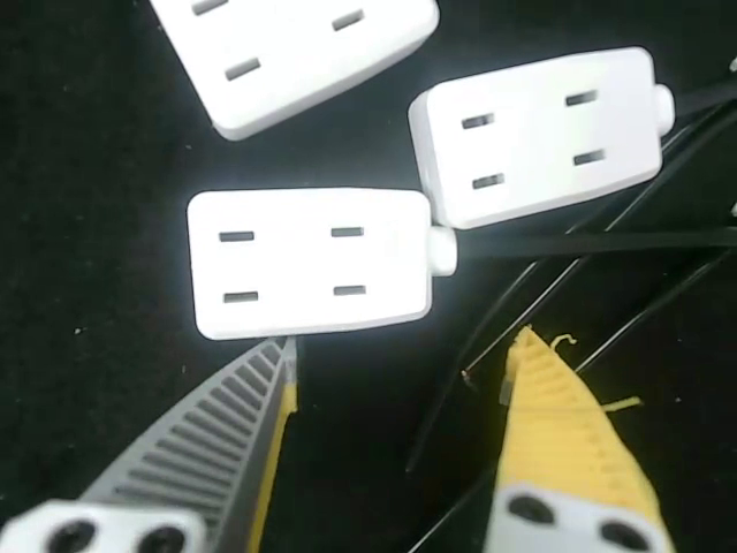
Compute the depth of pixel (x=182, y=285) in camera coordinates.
125 mm
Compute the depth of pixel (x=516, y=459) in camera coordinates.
87 mm
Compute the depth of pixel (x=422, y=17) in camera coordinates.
103 mm
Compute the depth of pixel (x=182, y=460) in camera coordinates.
86 mm
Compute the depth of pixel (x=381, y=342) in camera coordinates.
131 mm
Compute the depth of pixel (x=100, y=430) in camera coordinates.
128 mm
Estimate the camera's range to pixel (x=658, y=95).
112 mm
